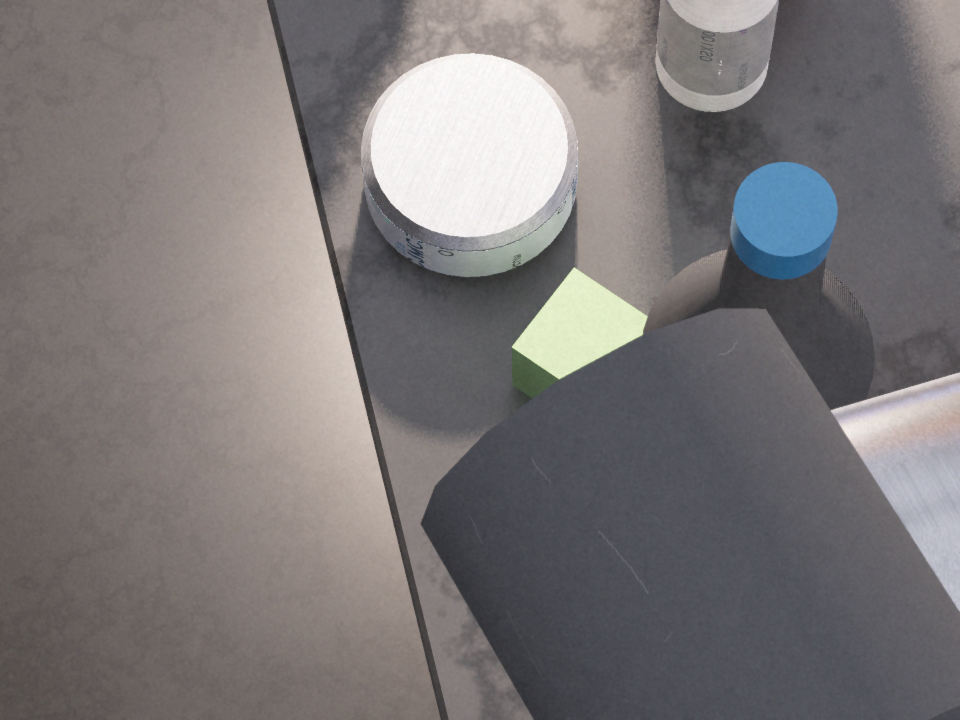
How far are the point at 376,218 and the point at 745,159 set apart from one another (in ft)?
0.496

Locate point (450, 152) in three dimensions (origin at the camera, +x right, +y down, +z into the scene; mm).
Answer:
(-12, -81, 1173)

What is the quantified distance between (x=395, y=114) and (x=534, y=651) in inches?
20.42

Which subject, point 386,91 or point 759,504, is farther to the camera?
point 386,91

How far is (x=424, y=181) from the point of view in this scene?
3.835 feet

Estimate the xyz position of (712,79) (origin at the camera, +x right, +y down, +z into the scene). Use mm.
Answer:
(92, -111, 1189)

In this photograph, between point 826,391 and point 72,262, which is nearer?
point 826,391

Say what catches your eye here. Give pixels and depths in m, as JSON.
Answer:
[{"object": "can", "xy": [470, 165], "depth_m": 1.171}]

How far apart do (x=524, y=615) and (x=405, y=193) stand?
1.622ft

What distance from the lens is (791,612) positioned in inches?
26.13

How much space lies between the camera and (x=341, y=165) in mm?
1211

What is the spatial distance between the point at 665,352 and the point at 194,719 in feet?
3.756

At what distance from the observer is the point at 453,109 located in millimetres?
1180

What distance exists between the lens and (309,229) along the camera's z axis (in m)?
1.905

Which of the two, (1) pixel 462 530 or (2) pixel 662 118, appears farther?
(2) pixel 662 118

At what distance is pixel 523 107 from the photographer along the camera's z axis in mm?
1180

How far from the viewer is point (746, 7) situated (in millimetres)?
1139

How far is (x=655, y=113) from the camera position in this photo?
1.217m
